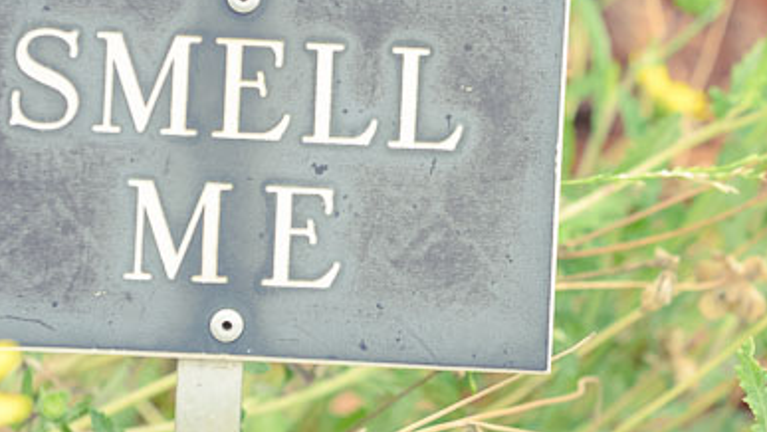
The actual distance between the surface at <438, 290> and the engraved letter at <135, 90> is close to 92 millimetres.
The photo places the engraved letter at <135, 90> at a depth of 593 millimetres.
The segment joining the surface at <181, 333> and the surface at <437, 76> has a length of 91 millimetres.
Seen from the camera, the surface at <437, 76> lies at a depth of 599 millimetres.
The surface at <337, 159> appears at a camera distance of 598 millimetres.
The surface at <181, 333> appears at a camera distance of 594 millimetres.
